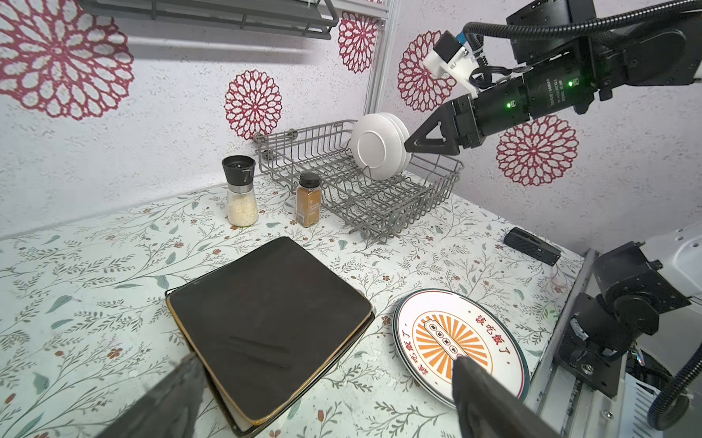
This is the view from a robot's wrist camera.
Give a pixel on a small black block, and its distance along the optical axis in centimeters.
<531, 246>, 62.5 cm

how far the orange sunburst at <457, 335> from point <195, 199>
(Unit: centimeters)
About 60.2 cm

